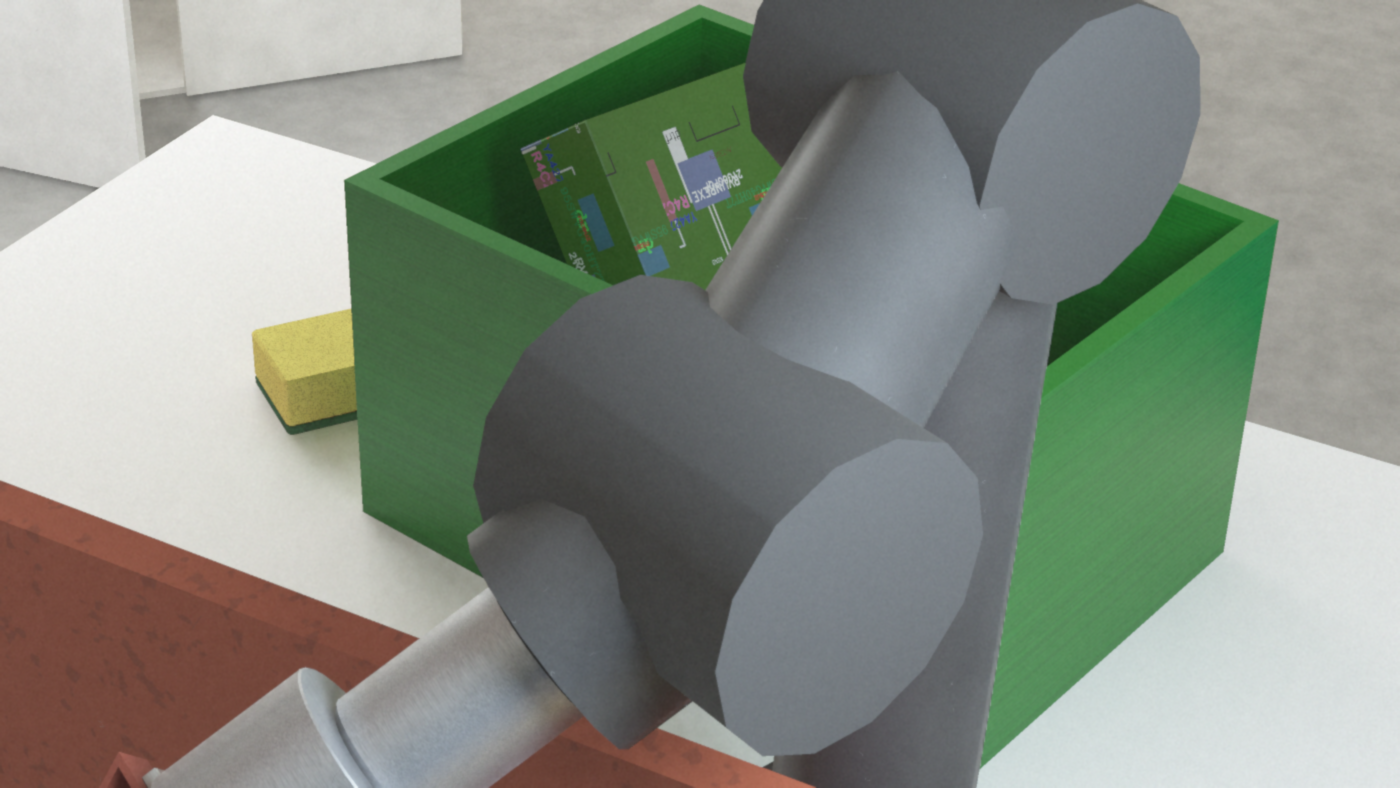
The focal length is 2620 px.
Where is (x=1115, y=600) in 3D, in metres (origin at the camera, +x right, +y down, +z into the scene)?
(0.224, 0.111, 1.411)

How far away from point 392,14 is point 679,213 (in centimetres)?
210.6

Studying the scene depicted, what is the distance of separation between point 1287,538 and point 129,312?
74.8 cm

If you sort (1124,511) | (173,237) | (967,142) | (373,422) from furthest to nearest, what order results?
1. (173,237)
2. (373,422)
3. (1124,511)
4. (967,142)

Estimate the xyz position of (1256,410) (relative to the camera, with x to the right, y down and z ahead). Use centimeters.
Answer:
(60.6, 1.8, 285.0)

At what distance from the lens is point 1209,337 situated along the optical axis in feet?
4.521

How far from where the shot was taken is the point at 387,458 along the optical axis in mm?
1488

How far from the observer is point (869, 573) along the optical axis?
2.574 ft

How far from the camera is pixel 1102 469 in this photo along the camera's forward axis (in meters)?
1.332

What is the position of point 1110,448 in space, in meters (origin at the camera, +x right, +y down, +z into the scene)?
(0.208, 0.028, 1.330)

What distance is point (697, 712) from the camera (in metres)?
1.384

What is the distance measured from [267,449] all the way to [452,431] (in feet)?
0.617

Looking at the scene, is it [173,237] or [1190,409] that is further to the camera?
[173,237]

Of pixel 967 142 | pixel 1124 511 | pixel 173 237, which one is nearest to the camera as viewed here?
pixel 967 142

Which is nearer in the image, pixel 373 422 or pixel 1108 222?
pixel 1108 222

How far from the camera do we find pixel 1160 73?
89.0 centimetres

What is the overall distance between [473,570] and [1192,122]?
667 millimetres

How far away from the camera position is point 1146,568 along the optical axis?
1429 mm

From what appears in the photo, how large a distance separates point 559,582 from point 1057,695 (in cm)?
66.2

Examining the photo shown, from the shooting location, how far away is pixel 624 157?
1.406 meters

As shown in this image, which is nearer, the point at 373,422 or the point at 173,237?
the point at 373,422

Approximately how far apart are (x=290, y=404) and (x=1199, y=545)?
54.4 centimetres

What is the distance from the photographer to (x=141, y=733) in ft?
3.299
